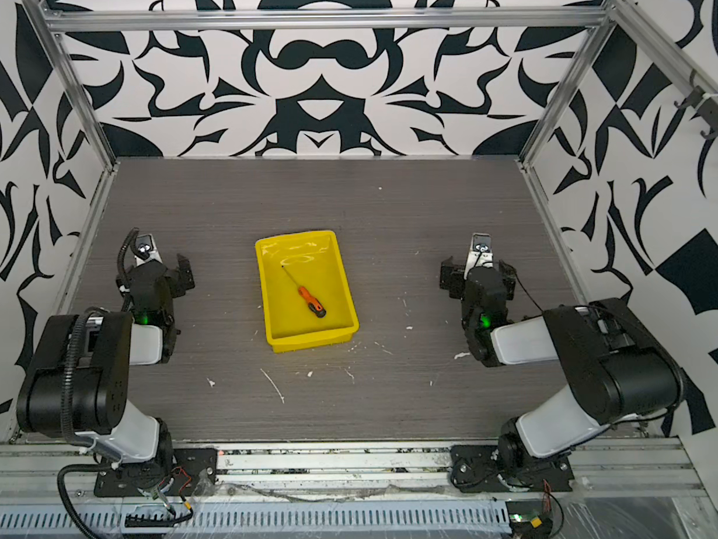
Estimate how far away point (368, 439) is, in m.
0.792
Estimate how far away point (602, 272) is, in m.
0.975
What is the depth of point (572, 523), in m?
0.706
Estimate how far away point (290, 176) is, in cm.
125.7
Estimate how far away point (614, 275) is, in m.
0.943
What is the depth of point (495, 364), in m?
0.699
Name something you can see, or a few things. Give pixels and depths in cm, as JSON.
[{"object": "green circuit board", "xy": [530, 524], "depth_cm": 71.3}, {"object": "white slotted cable duct", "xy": [451, 517], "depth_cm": 71.6}, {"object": "aluminium front rail", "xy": [658, 470], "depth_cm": 76.5}]
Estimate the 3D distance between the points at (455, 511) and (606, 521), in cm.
23.7
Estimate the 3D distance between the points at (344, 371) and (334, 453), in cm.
14.3
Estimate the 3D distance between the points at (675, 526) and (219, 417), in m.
0.774
